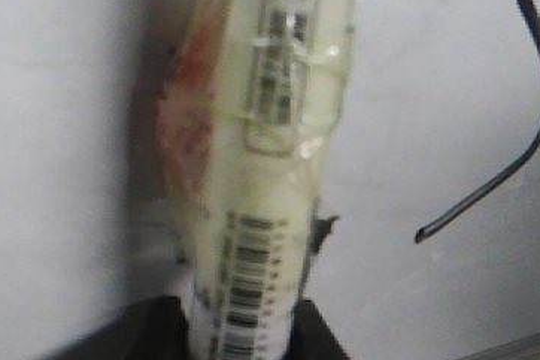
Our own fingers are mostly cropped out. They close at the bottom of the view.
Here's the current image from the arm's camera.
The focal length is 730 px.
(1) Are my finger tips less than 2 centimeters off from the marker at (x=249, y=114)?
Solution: No.
